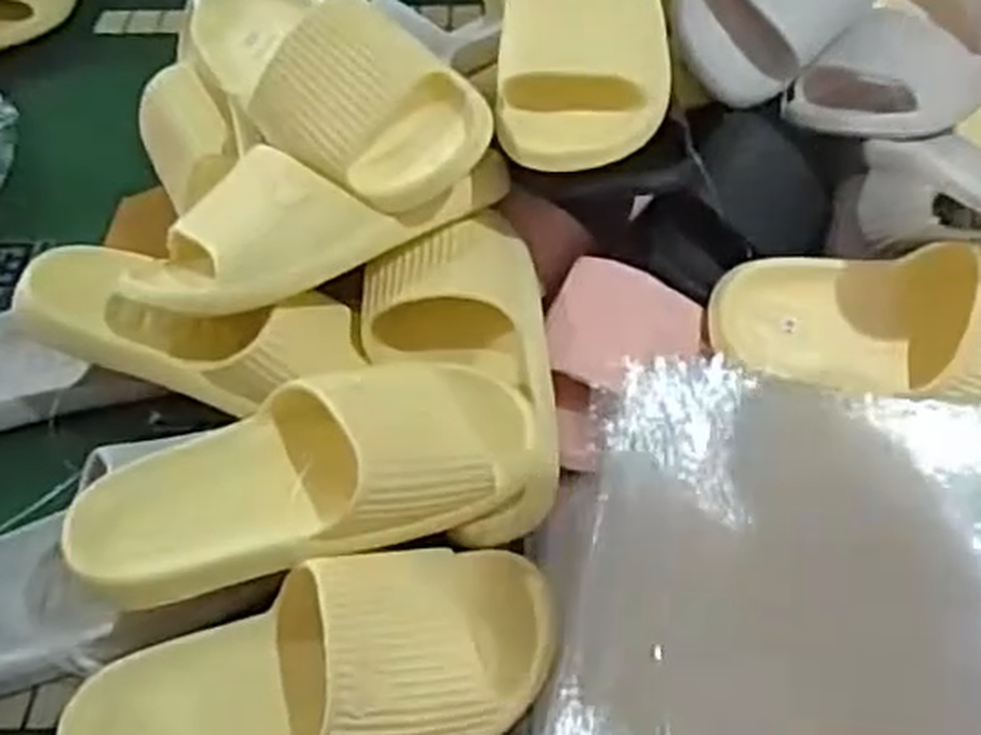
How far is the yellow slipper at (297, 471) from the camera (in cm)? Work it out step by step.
Edges: (62, 540), (533, 415)
Real span across the view ≈ 26.5 cm
Apparent span = sqrt((533 - 62)^2 + (540 - 415)^2) = 487 px
Focal length ≈ 1040 px
Distance from the camera = focal length * real span / apparent span = 1040 * 26.5 / 487 = 56.6 cm
